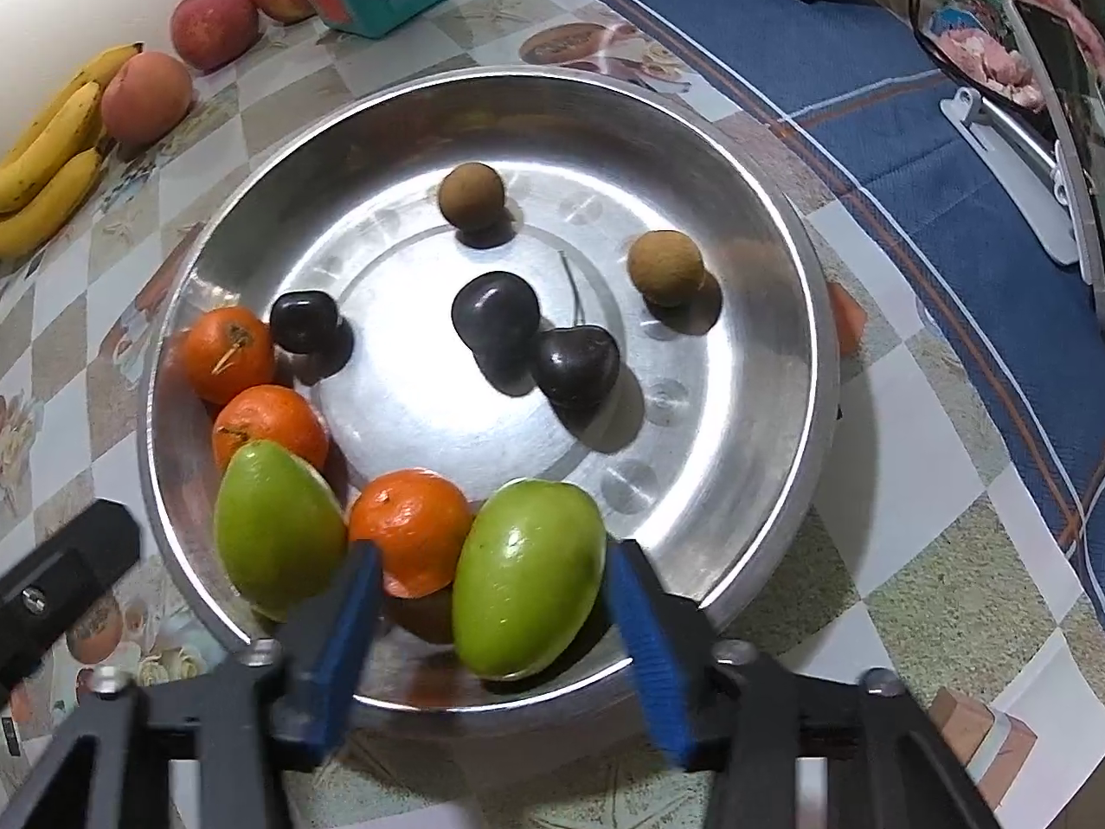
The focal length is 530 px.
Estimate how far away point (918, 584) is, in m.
0.123
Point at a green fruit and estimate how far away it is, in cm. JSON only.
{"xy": [530, 564], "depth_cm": 12.1}
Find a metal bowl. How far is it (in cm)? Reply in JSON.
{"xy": [703, 451], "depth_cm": 15.2}
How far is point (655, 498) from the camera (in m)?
0.153
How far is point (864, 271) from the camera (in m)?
0.158
